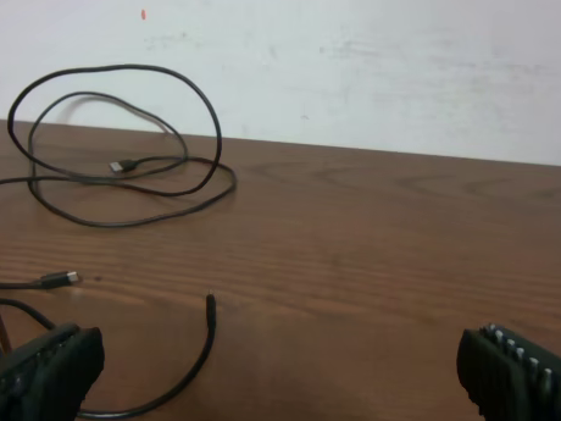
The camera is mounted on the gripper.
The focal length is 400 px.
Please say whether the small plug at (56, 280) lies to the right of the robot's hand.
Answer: Nope.
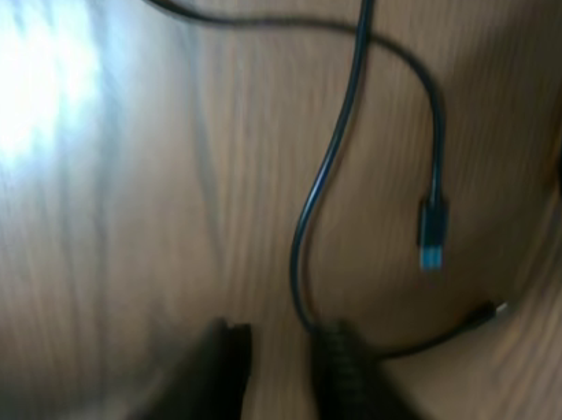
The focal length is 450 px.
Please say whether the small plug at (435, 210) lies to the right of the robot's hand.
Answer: Yep.
